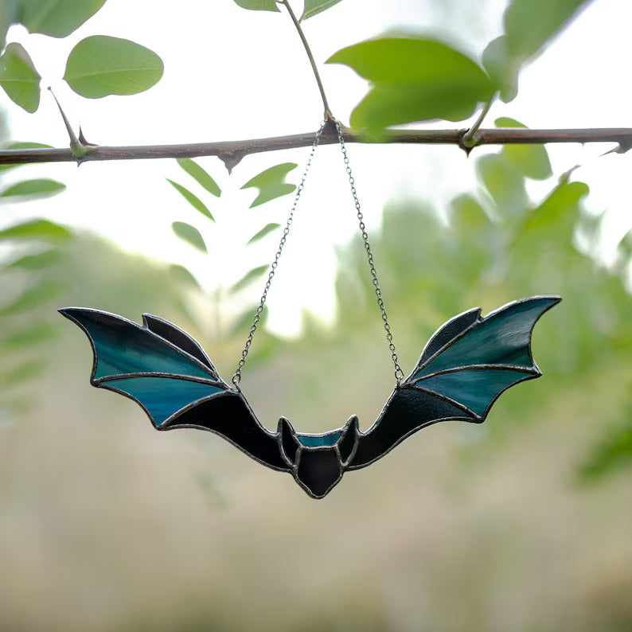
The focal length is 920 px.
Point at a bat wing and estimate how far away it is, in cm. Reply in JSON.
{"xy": [171, 380], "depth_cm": 45.4}
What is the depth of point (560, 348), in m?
0.652
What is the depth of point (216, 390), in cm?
45.3
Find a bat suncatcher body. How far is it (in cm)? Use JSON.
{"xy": [346, 447], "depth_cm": 45.6}
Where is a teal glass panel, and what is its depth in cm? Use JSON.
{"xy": [134, 349], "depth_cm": 44.9}
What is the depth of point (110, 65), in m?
0.435
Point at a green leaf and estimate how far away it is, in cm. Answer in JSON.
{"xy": [413, 82], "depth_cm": 30.0}
